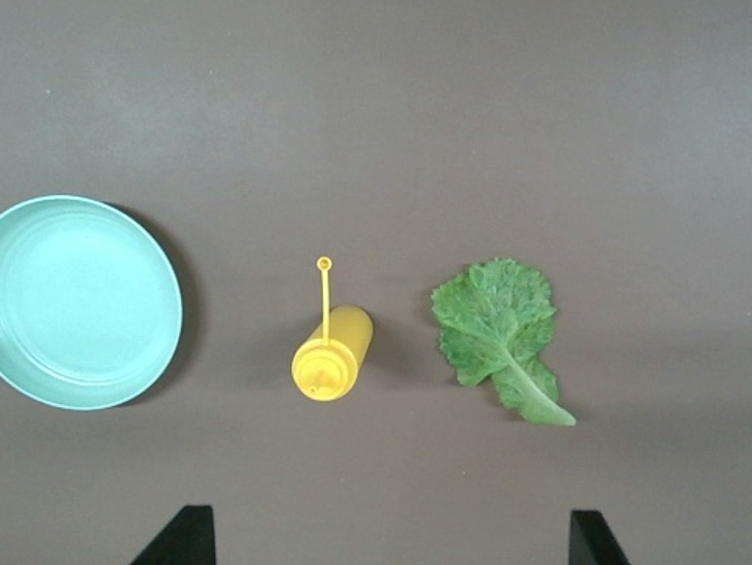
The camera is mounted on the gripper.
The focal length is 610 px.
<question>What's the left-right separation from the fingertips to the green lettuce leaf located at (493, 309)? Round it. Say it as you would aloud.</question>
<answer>Seven centimetres to the right</answer>
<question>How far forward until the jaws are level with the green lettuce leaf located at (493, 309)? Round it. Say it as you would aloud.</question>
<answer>Thirty-nine centimetres</answer>
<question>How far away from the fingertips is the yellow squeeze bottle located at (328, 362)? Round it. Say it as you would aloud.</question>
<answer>Twenty-seven centimetres</answer>
